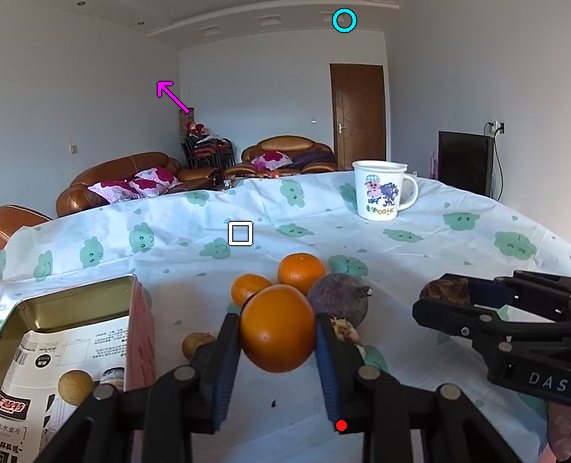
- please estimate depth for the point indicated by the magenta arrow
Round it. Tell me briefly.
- Close to 3.6m.
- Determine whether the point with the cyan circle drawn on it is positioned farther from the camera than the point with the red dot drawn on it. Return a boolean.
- true
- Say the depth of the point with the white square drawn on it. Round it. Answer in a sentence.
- Its depth is about 0.4m.
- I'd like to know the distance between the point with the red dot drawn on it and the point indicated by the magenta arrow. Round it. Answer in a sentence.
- It comes to 4.7m.
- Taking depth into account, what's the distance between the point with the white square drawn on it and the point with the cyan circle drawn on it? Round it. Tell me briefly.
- Around 4.5m, point to point.
